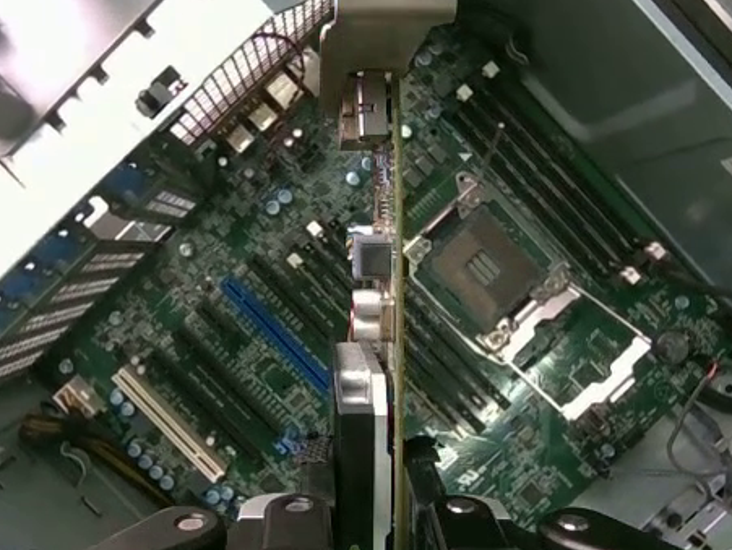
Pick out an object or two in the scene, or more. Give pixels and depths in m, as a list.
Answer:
- CPU socket [486, 262]: 0.386 m
- gpu [364, 408]: 0.137 m

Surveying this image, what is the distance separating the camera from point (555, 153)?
1.266ft

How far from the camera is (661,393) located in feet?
1.310

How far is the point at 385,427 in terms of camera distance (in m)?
0.135

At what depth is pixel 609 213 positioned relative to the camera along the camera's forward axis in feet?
1.278

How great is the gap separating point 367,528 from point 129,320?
0.279 metres

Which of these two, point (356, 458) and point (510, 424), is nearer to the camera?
point (356, 458)

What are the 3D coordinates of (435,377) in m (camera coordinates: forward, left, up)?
(0.385, -0.041, -0.061)

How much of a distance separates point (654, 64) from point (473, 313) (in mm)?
172

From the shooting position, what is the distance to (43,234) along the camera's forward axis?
0.731 feet

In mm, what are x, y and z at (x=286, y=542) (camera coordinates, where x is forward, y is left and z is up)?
(95, 12, -40)

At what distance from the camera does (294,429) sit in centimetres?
38.2

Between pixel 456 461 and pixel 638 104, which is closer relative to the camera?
pixel 638 104

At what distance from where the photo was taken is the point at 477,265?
38.5 centimetres

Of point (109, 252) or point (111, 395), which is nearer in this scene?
point (109, 252)

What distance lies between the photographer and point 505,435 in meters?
0.392

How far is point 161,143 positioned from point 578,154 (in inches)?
9.54

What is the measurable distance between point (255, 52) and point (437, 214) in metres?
0.144
